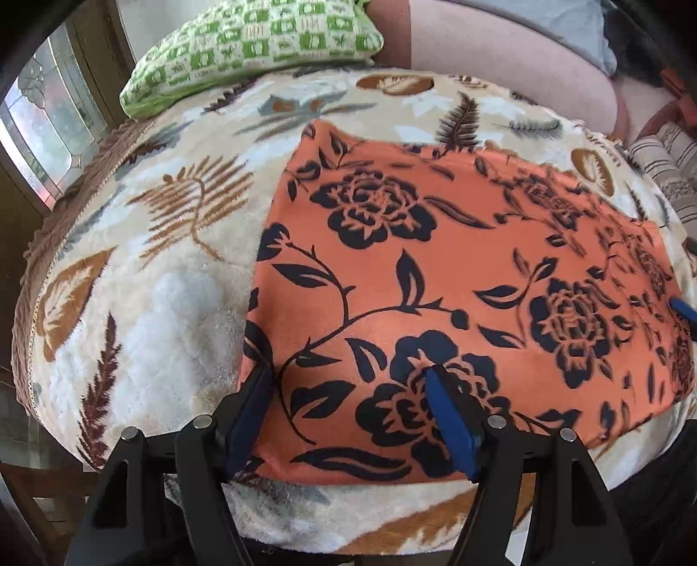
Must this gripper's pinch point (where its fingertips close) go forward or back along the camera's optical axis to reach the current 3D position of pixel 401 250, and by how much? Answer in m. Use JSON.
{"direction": "forward", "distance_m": 0.023}

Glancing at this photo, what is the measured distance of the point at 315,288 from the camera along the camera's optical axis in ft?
0.460

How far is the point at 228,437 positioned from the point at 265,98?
1.419 feet

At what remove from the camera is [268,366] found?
0.109 m

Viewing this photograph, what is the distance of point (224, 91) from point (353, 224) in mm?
453

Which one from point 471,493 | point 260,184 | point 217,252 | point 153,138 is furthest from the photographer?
point 153,138

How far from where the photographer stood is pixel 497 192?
187 mm

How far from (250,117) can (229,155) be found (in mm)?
100

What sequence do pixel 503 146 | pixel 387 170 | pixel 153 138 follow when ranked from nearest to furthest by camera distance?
pixel 387 170
pixel 503 146
pixel 153 138

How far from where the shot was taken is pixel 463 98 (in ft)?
1.069

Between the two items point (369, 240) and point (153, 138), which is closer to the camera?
point (369, 240)

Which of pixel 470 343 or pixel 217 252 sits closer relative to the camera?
pixel 470 343

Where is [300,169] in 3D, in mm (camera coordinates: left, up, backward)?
(35, 96, -180)

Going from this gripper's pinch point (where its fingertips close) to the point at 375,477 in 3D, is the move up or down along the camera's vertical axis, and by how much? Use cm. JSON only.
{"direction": "down", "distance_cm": 4.9}

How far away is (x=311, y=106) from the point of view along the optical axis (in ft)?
0.954

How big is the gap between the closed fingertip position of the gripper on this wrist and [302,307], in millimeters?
38

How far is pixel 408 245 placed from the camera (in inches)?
6.09

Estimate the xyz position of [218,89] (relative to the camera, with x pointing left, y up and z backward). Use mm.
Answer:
(248, 401, -347)

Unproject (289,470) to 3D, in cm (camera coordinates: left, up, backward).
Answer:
(2.8, -8.2, -10.7)

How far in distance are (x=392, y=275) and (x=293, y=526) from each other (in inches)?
6.31

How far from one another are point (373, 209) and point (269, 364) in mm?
114

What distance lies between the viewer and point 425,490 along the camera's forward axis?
12.2 centimetres

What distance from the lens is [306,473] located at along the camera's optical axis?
0.349 feet

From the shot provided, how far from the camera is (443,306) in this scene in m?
0.140

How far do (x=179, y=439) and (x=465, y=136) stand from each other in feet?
1.227

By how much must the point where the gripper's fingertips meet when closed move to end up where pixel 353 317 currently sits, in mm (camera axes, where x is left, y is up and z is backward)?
(-3, 25, -6)

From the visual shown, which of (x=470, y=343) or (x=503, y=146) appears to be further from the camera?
(x=503, y=146)
